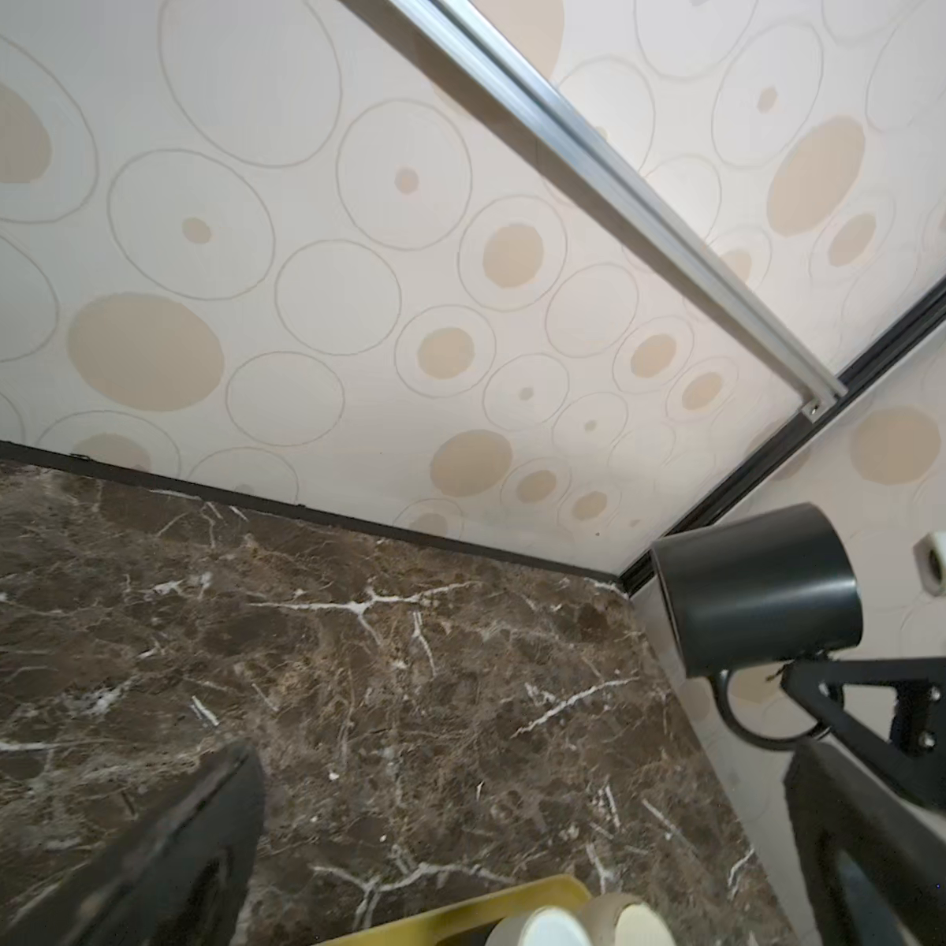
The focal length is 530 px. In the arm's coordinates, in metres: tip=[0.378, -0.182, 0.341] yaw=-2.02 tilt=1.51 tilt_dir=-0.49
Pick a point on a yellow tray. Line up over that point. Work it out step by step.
Yellow tray: at (468, 918)
Spot straight below the gripper: below the image
Error right in the image: about 0.194 m
Error up in the image: about 0.125 m
Image right, in the arm's axes = (cos(yaw), sin(yaw)) = (cos(-2.02), sin(-2.02)) = (-0.434, -0.901)
Image up, in the arm's axes = (-sin(yaw), cos(yaw)) = (0.901, -0.434)
Move = error right * image right + error up * image up = 0.194 * (-0.434, -0.901) + 0.125 * (0.901, -0.434) = (0.028, -0.229) m
Goal = tip + move = (0.378, -0.182) + (0.028, -0.229) = (0.406, -0.411) m
Distance to move = sqrt(0.028^2 + (-0.229)^2) = 0.231 m
Lined up before the move (within 0.02 m)? 0.231 >= 0.02, so no
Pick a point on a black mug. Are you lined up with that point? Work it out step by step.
Black mug: at (757, 579)
Spot straight below the gripper: below the image
Error right in the image: about 0.161 m
Error up in the image: about 0.161 m
Image right, in the arm's axes = (cos(yaw), sin(yaw)) = (cos(-2.02), sin(-2.02)) = (-0.434, -0.901)
Image up, in the arm's axes = (-sin(yaw), cos(yaw)) = (0.901, -0.434)
Move = error right * image right + error up * image up = 0.161 * (-0.434, -0.901) + 0.161 * (0.901, -0.434) = (0.075, -0.215) m
Goal = tip + move = (0.378, -0.182) + (0.075, -0.215) = (0.453, -0.397) m
Distance to move = sqrt(0.075^2 + (-0.215)^2) = 0.228 m
Lined up (within 0.02 m)? 0.228 >= 0.02, so no
